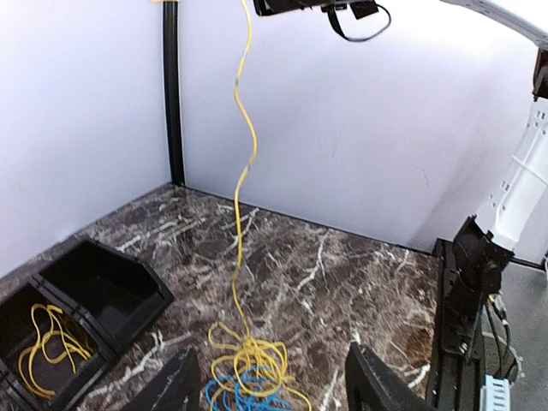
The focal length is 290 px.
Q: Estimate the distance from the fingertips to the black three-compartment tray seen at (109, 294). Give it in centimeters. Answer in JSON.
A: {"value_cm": 41.2}
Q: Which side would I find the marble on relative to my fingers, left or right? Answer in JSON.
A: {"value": "right"}
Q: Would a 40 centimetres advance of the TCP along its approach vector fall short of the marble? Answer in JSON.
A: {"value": false}
